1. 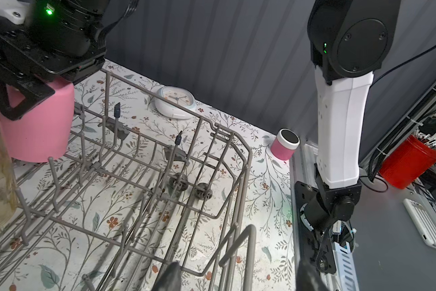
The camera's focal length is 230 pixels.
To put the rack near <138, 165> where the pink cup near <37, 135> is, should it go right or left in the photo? left
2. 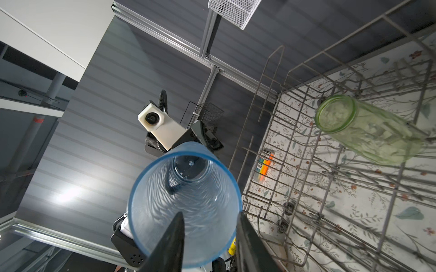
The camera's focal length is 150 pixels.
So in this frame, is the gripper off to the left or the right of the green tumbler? left
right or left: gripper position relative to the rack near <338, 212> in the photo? left
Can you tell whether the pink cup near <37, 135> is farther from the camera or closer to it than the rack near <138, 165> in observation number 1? closer
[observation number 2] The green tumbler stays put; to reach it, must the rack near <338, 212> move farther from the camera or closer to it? closer
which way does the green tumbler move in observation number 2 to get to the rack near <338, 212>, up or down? down
